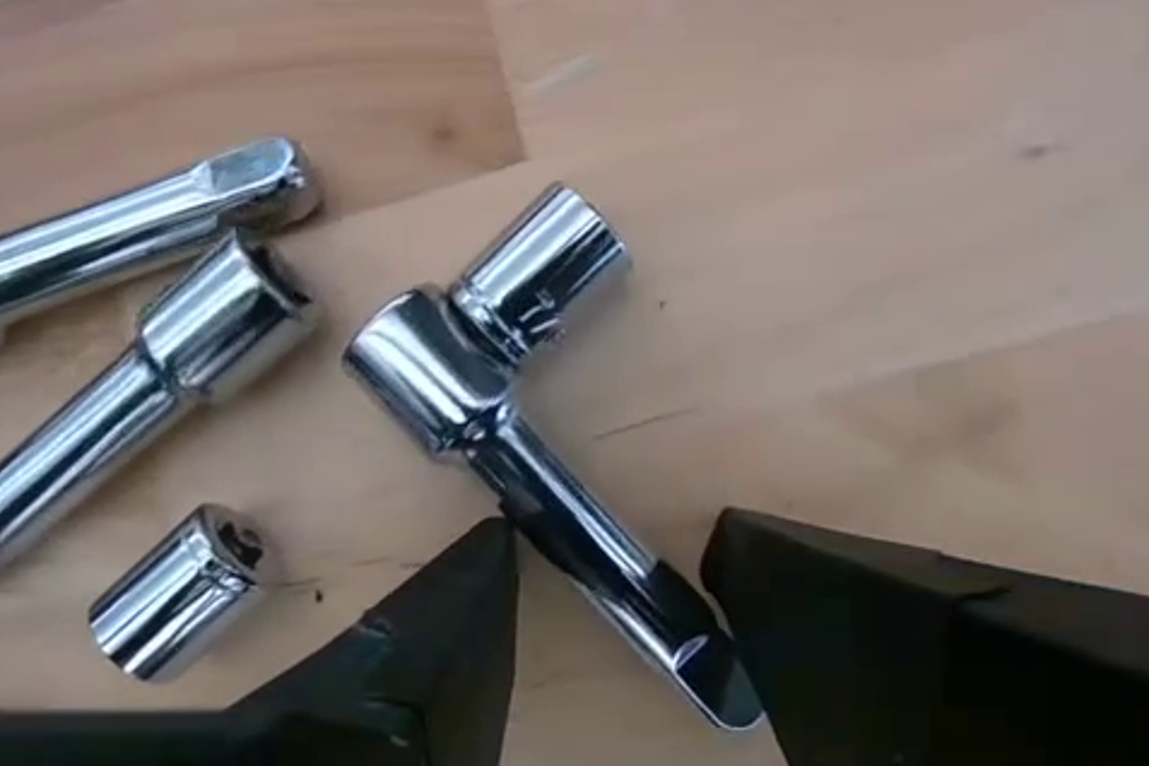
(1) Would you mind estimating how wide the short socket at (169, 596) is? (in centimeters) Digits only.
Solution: 1.4
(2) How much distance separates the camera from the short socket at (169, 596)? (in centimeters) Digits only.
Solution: 10.3
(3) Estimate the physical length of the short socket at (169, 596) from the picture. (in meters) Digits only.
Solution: 0.025
